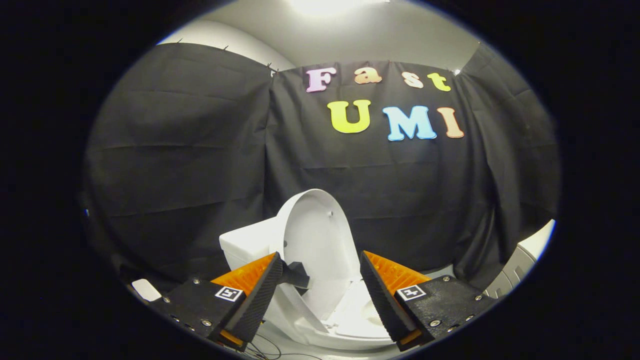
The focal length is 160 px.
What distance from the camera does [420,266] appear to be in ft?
2.960

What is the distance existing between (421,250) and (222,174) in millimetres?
1466

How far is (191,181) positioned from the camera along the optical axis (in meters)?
0.716

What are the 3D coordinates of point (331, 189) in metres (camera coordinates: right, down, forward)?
(0.044, 0.024, 1.113)

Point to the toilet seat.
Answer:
(350, 320)

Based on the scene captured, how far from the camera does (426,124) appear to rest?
3.198 ft

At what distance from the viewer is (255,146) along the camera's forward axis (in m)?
1.181

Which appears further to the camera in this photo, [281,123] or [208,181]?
[281,123]

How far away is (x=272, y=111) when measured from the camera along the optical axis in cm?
132.7

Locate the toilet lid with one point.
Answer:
(318, 234)

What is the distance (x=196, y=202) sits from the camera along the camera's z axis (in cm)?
72.6

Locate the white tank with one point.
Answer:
[247,244]

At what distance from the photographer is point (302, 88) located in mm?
1322

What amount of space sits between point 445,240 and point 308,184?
1.110m

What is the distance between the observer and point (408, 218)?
3.159ft

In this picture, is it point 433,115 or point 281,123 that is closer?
point 433,115

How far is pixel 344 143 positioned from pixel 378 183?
40.2cm

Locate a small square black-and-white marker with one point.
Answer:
(229, 293)

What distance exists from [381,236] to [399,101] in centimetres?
119.5

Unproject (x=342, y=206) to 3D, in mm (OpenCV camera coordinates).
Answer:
(116, 150, 1083)

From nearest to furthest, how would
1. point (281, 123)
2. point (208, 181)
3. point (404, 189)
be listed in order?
point (208, 181) < point (404, 189) < point (281, 123)

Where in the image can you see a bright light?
(325, 6)

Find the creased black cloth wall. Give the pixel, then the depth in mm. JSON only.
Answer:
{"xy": [189, 150], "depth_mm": 719}
